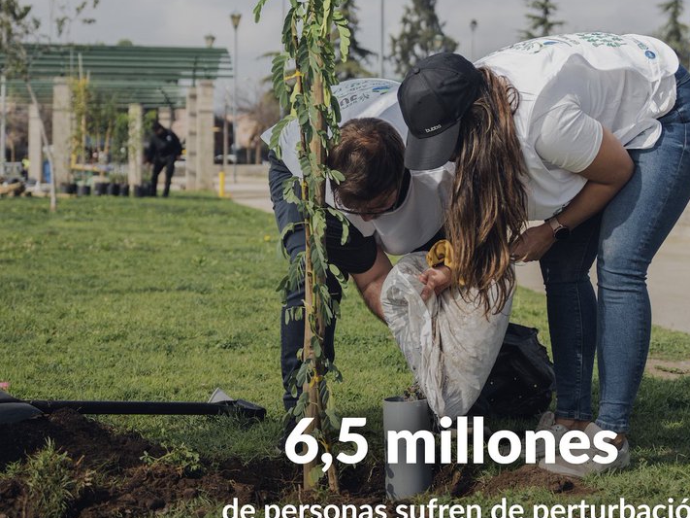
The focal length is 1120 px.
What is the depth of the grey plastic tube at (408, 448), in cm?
349.8
